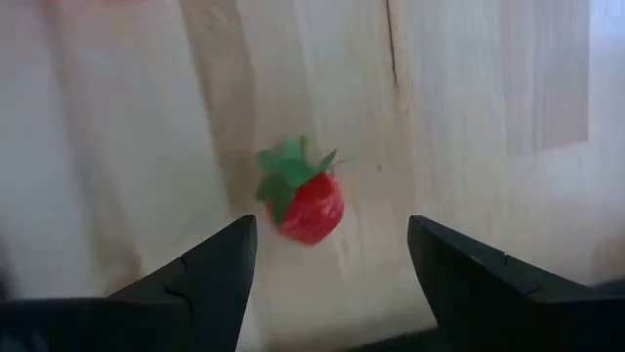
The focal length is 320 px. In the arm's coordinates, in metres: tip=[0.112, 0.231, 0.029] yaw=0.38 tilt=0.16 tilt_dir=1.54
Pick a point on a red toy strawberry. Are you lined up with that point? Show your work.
Red toy strawberry: at (298, 192)
Where the gripper would land: (337, 218)
Offset right in the picture ≈ -0.015 m
Offset up in the picture ≈ 0.011 m
Picture right, in the arm's axes = (cos(yaw), sin(yaw)) = (cos(0.38), sin(0.38)) = (0.929, 0.371)
Picture up, in the arm's axes = (-sin(yaw), cos(yaw)) = (-0.371, 0.929)
Move = offset right × picture right + offset up × picture up = -0.015 × (0.929, 0.371) + 0.011 × (-0.371, 0.929) = (-0.018, 0.005) m
New position = tip + move = (0.112, 0.231) + (-0.018, 0.005) = (0.094, 0.236) m
Distance to move = √((-0.018)² + 0.005²) = 0.019 m
Lined up (within 0.02 m)? 0.019 < 0.02, so yes
